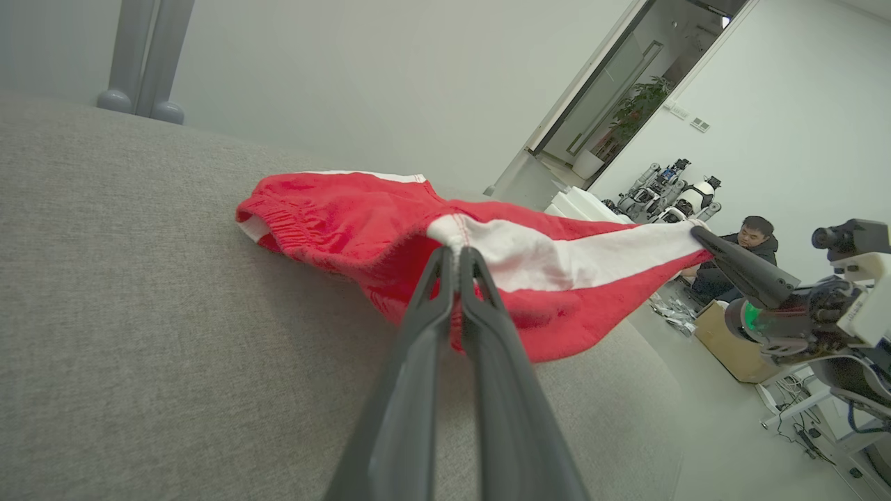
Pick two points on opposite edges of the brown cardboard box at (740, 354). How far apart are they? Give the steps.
Physical size ≈ 60.6 cm
Edges: (701, 314), (764, 379)
Size in the image = √((764 - 701)² + (379 - 314)²) = 91 px
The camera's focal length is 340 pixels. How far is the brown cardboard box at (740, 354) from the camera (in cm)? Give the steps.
Distance from the camera = focal length · physical size / size in the image = 340 · 60.6 / 91 = 226.4 cm
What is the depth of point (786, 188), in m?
2.823
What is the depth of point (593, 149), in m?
4.409
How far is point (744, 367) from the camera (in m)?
2.080
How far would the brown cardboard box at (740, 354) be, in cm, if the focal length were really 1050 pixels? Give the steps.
Distance from the camera = focal length · physical size / size in the image = 1050 · 60.6 / 91 = 699.2 cm
